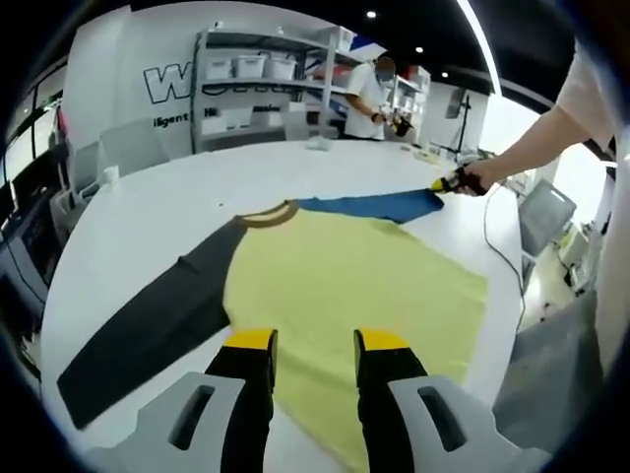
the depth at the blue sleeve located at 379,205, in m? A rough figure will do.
About 0.49 metres from the camera.
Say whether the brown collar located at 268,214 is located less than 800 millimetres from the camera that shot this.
Yes
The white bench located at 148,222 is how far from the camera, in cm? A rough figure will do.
That's 34 centimetres.
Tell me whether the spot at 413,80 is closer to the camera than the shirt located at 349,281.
No
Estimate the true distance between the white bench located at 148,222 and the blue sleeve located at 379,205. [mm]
Somewhere around 541 millimetres.
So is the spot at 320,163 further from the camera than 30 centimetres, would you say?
Yes
